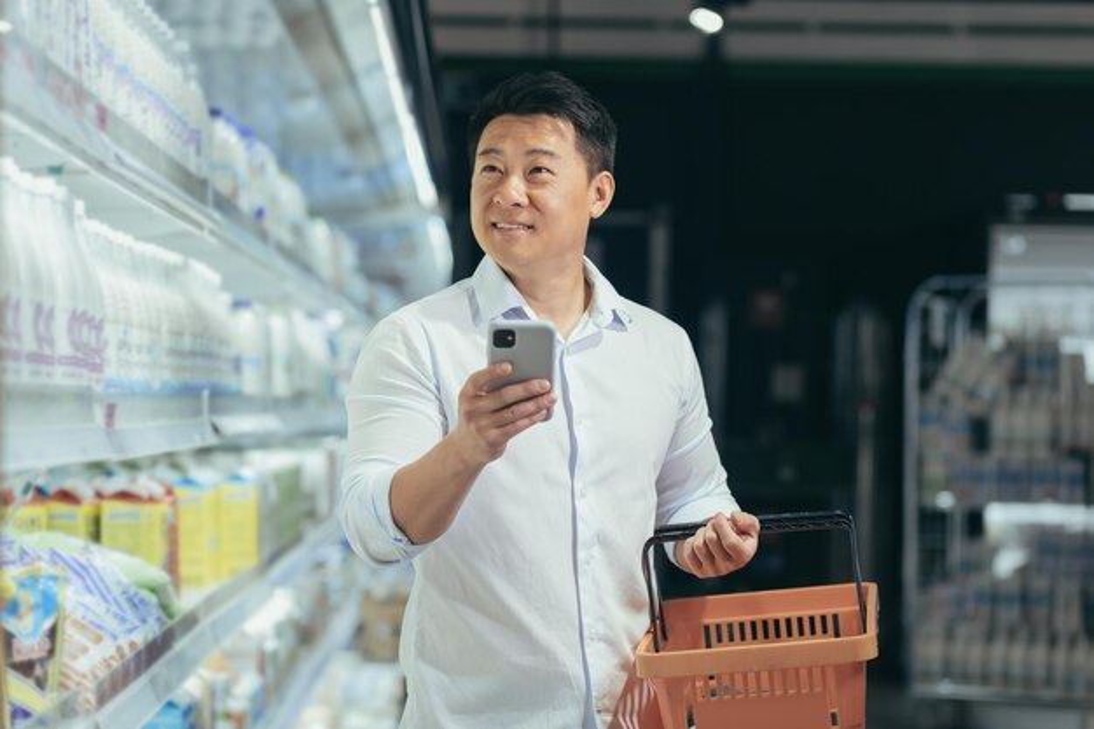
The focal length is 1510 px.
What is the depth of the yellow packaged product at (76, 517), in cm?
267.0
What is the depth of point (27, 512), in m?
2.490
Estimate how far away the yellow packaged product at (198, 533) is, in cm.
310.4
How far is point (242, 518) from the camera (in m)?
3.398
